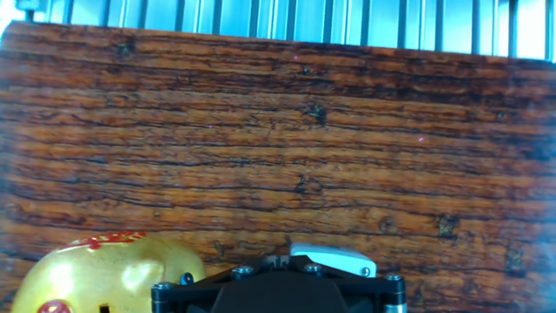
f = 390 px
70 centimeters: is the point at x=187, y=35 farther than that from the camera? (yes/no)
no

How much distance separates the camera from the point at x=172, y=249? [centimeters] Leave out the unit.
33.1

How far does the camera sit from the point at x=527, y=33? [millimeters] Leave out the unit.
431

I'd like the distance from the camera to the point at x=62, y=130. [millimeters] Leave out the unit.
413

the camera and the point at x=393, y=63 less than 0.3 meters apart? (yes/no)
no

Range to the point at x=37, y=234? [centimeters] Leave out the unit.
40.2

